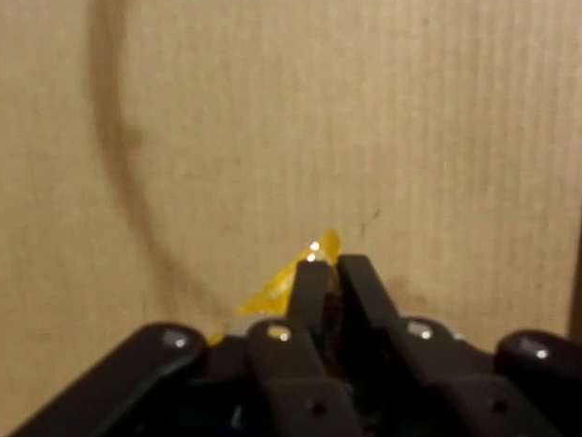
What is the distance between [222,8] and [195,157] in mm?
58

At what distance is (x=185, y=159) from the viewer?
0.915ft

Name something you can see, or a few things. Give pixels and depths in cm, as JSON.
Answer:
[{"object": "box", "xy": [353, 105], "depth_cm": 28.1}]

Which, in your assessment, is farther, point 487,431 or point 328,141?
point 328,141

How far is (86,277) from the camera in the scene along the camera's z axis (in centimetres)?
28.9

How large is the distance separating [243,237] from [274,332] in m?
0.17

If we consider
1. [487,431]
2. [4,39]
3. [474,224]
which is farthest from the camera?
[474,224]

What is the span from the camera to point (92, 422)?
0.321 ft

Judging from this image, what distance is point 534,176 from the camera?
0.30 meters

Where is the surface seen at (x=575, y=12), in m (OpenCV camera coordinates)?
(0.107, -0.078, 0.282)

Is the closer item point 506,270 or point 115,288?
point 115,288

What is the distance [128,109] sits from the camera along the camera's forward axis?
0.884 ft

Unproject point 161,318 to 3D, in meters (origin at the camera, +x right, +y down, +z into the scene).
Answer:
(-0.057, 0.044, 0.299)

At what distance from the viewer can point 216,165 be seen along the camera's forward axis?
281mm

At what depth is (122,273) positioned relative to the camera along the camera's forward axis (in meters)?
0.29

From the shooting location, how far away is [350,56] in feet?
0.90

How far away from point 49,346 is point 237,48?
153mm

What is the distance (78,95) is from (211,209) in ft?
0.23
